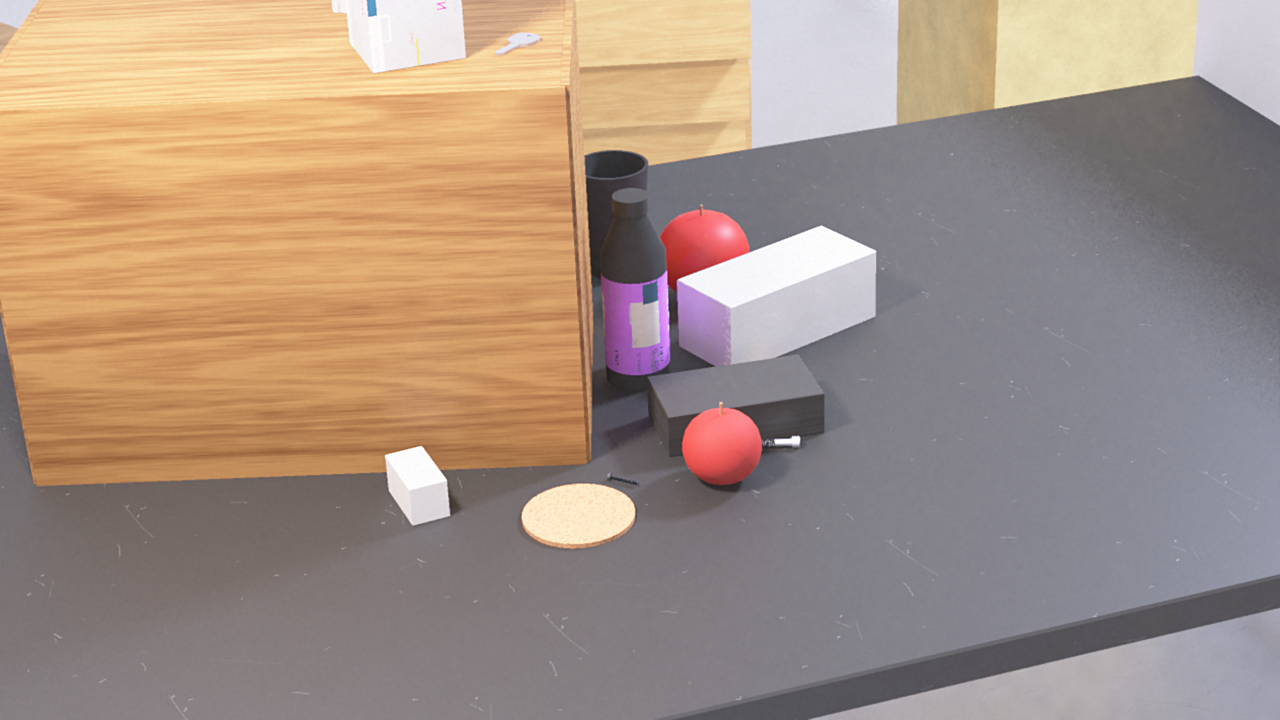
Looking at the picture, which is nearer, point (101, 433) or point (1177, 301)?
point (101, 433)

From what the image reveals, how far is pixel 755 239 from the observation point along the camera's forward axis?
2115mm

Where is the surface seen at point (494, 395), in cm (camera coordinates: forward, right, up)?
(172.4, -11.3, -2.8)

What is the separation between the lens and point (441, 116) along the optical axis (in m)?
1.62

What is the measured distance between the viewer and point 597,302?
200.8cm

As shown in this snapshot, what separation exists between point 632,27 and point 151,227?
1.42 meters

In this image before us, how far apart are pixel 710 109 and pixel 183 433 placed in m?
1.49

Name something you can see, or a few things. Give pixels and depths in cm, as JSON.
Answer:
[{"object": "block", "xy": [417, 486], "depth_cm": 166.9}, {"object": "coaster", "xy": [578, 516], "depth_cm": 167.7}]

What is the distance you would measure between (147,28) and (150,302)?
0.764 ft

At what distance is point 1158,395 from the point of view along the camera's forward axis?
1.82 metres

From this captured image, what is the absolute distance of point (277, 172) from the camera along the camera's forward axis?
1.64 meters

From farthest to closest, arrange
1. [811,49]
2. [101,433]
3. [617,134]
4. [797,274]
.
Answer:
[811,49] → [617,134] → [797,274] → [101,433]

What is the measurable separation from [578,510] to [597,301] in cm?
36.6

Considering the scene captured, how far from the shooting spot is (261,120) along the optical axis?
161.5 cm

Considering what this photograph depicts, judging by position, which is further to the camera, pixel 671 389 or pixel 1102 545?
pixel 671 389

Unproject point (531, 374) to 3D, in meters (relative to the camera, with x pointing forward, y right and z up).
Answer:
(1.716, -0.084, -0.011)

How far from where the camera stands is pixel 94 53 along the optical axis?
1.71 metres

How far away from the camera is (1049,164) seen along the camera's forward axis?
7.372 ft
